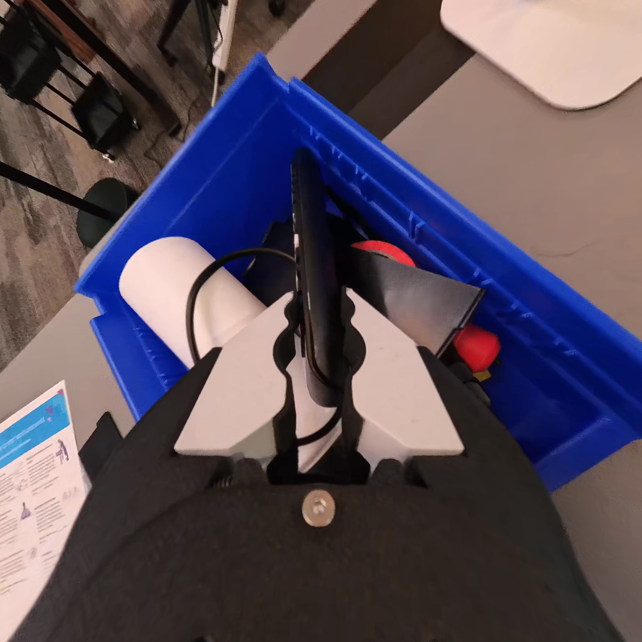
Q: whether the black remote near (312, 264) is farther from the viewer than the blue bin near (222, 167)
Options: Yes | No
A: No
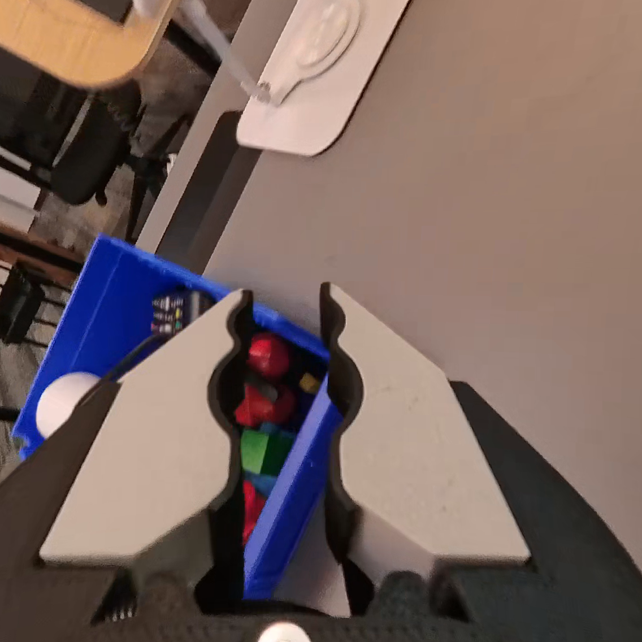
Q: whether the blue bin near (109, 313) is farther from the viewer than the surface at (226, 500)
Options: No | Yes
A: Yes
